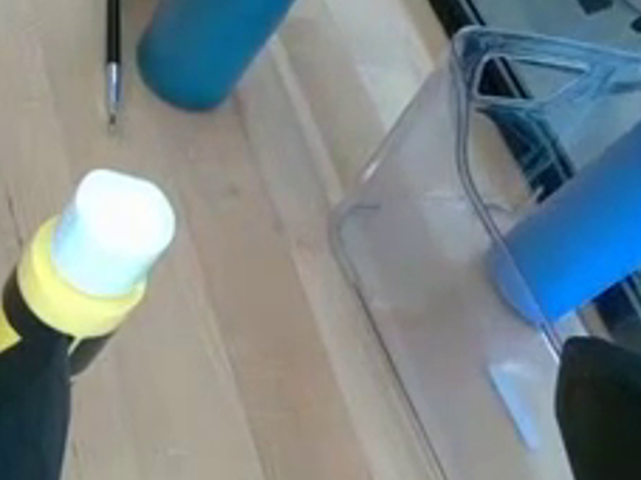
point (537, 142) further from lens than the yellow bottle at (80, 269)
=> yes
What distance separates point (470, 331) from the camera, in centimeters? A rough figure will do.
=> about 43 centimeters
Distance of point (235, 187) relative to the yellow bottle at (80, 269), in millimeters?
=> about 180 millimeters
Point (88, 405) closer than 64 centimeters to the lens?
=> yes
